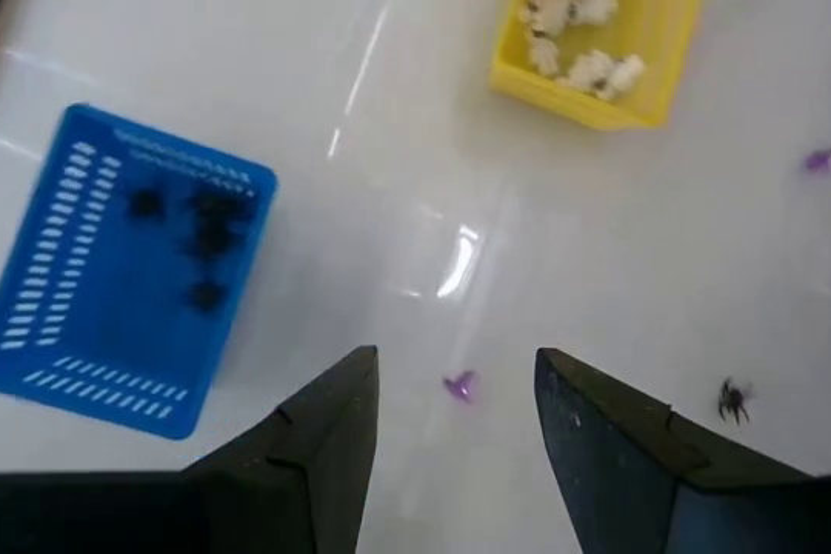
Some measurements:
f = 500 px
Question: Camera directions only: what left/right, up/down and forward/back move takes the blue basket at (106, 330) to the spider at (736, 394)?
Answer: Right: 429 mm / down: 54 mm / forward: 62 mm.

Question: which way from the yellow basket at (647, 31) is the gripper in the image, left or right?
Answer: Left.

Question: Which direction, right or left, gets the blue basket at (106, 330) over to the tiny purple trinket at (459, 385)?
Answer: Right.

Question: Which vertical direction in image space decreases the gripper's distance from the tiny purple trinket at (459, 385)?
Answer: Down.

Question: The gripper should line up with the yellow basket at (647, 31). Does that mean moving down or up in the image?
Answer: Up.

